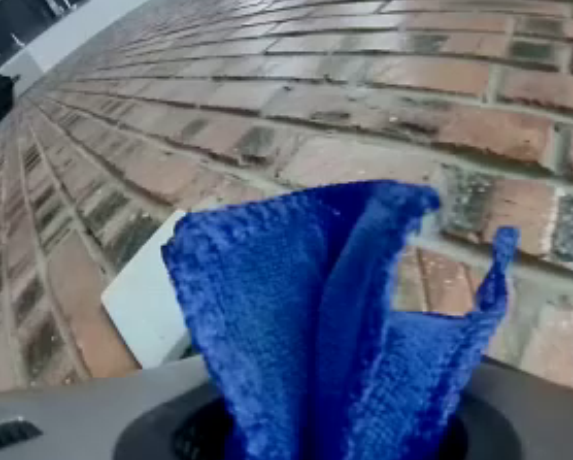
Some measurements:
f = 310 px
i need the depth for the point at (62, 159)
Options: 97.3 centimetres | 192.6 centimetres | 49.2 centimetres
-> 49.2 centimetres
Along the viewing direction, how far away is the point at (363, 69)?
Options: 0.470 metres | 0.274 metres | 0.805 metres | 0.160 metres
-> 0.274 metres
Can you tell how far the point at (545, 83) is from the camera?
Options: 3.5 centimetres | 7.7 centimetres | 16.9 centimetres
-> 16.9 centimetres
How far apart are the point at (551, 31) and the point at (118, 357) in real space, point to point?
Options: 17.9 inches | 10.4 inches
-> 17.9 inches
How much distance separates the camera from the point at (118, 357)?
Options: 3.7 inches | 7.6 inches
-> 7.6 inches
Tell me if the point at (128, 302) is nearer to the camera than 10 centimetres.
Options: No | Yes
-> No
